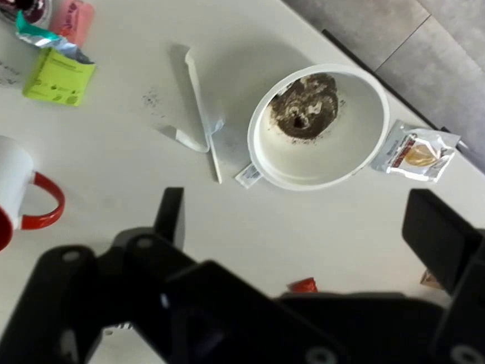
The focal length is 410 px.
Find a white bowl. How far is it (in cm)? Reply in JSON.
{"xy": [322, 169], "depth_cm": 48.9}
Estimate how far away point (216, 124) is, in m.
0.477
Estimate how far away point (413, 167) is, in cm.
53.5
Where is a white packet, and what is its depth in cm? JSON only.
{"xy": [197, 88], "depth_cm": 44.7}
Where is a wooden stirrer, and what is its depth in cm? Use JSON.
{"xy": [214, 161], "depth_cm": 50.6}
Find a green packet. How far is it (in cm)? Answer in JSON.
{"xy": [59, 78], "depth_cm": 40.5}
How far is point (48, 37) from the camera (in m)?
0.360
